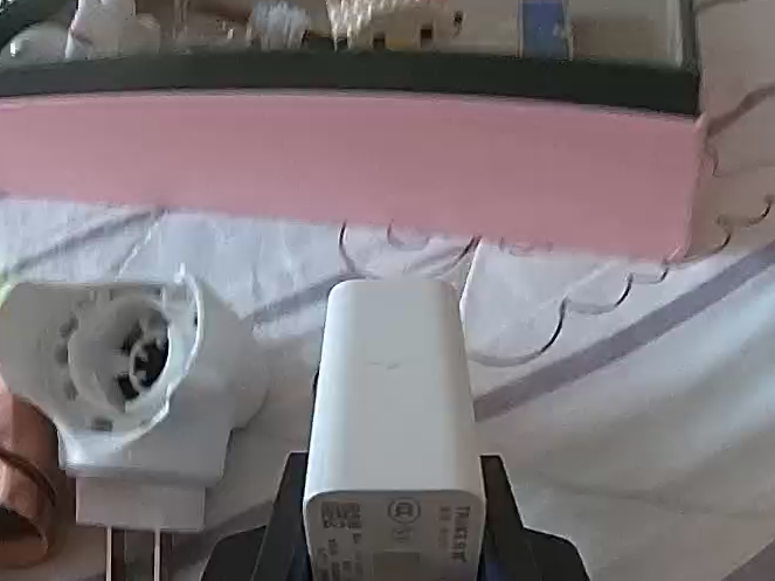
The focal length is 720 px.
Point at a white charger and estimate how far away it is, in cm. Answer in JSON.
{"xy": [393, 433], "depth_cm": 9.2}
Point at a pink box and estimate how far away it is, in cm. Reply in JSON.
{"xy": [334, 152], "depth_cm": 20.1}
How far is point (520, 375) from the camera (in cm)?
17.0
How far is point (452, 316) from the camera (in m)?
0.117
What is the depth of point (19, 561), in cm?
15.1
